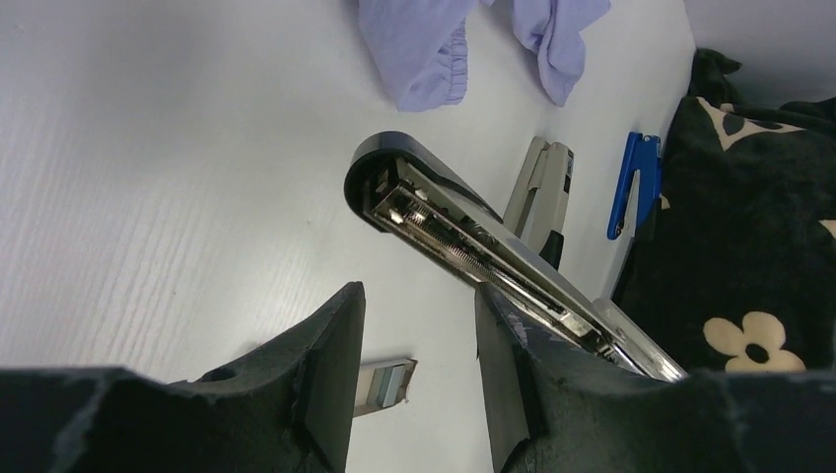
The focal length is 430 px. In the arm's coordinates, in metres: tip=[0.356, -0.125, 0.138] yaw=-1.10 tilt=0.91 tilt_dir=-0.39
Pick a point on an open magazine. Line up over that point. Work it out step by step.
Open magazine: at (443, 236)
Spot straight below the gripper: (259, 217)
Error right in the image ~ 0.007 m
Error up in the image ~ 0.019 m (measured in the arm's xy plane; from this camera angle, the point appears below the landing spot)
Image right, in the arm's axes = (cos(yaw), sin(yaw)) = (cos(-1.10), sin(-1.10)) = (0.454, -0.891)
Image up, in the arm's axes = (-sin(yaw), cos(yaw)) = (0.891, 0.454)
Move = error right * image right + error up * image up = 0.007 * (0.454, -0.891) + 0.019 * (0.891, 0.454) = (0.020, 0.002) m
Target = tip + move = (0.356, -0.125) + (0.020, 0.002) = (0.376, -0.123) m
Distance to move = sqrt(0.020**2 + 0.002**2) = 0.02010 m
Lined up before moving (within 0.02 m)? 0.02010 >= 0.02, so no
